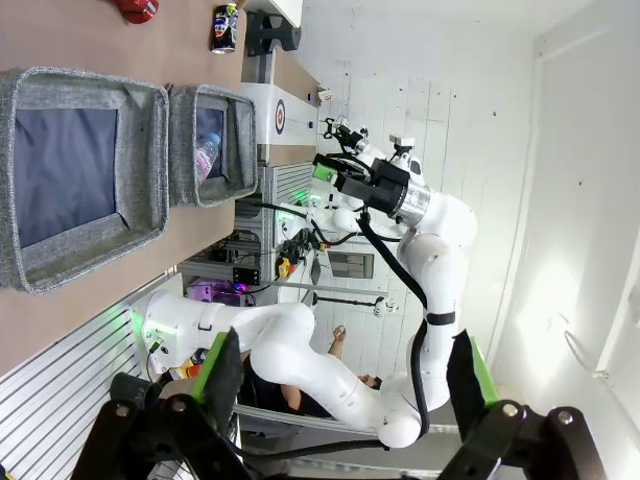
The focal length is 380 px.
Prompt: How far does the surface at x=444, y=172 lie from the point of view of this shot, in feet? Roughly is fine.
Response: 10 feet

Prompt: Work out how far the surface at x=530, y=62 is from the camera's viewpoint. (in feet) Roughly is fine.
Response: 9 feet

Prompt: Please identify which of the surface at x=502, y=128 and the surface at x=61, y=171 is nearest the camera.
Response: the surface at x=61, y=171

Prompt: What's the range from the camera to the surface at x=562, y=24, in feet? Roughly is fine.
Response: 8 feet

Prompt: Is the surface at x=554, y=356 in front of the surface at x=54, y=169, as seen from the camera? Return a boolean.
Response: false

